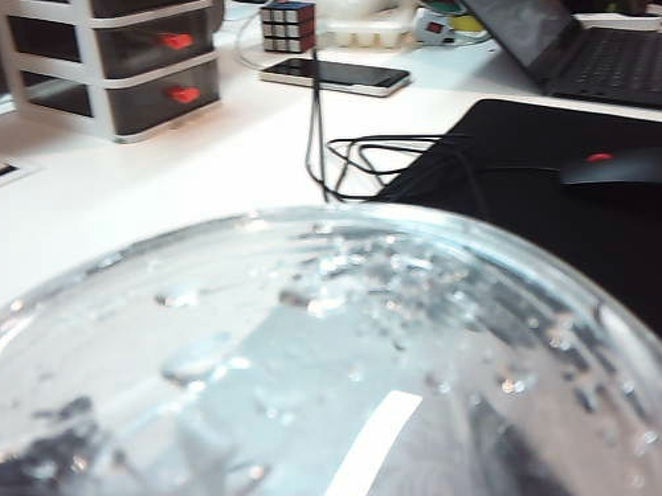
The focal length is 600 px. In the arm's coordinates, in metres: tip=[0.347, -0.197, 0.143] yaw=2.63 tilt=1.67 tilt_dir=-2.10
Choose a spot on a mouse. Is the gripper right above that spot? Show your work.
Mouse: at (653, 176)
Spot straight below the gripper: below the image
Offset right in the image ~ 0.200 m
Offset up in the image ~ 0.281 m
Image right, in the arm's axes = (cos(yaw), sin(yaw)) = (cos(2.63), sin(2.63)) = (-0.872, 0.490)
Image up, in the arm's axes = (-sin(yaw), cos(yaw)) = (-0.490, -0.872)
Move = offset right * image right + offset up * image up = 0.200 * (-0.872, 0.490) + 0.281 * (-0.490, -0.872) = (-0.312, -0.147) m
New position = tip + move = (0.347, -0.197) + (-0.312, -0.147) = (0.035, -0.344) m
Distance to move = sqrt((-0.312)**2 + (-0.147)**2) = 0.345 m
Lined up (within 0.02 m)? 0.345 >= 0.02, so no
